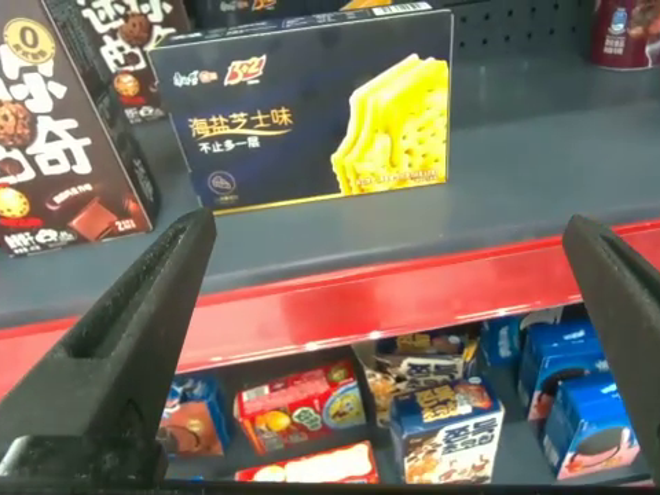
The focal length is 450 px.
**Question:** dist the dark blue cracker box @ 312,117 to the spot at pixel 121,153?
**Answer:** Estimated: 4.5 inches.

**Question:** Camera-to-dark blue cracker box @ 312,117 range?
**Answer:** The depth is 10.4 inches.

**Question:** distance between the spot at pixel 21,305 and the spot at pixel 80,444?
**Answer:** ~9.3 inches

**Question:** please estimate depth for the spot at pixel 121,153
**Answer:** Roughly 10.6 inches from the viewpoint.

